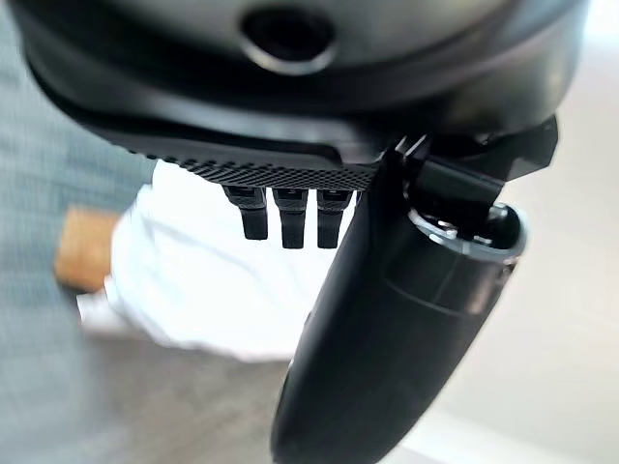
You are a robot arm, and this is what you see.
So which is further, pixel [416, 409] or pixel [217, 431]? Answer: Pixel [217, 431]
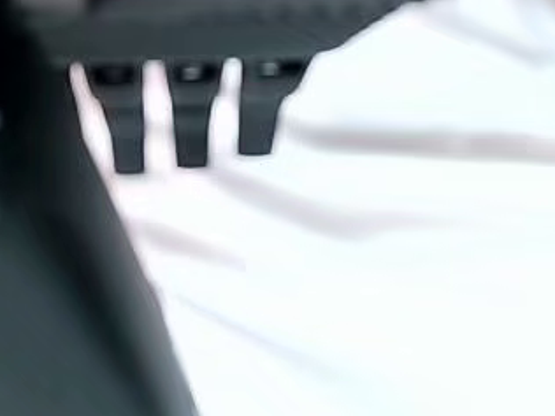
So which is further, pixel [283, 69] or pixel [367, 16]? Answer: Pixel [283, 69]
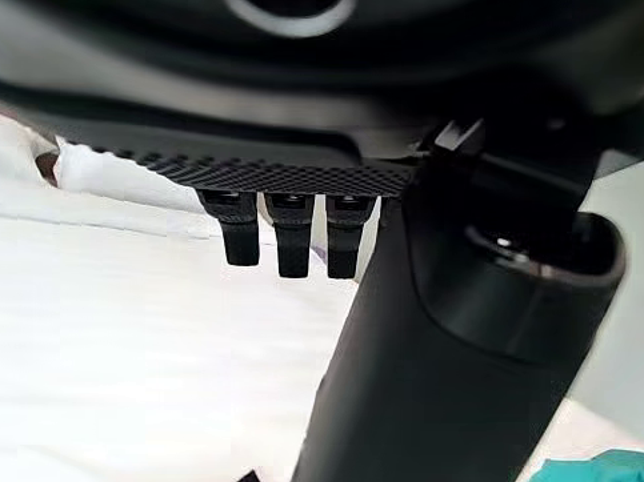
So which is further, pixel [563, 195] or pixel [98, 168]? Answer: Pixel [98, 168]
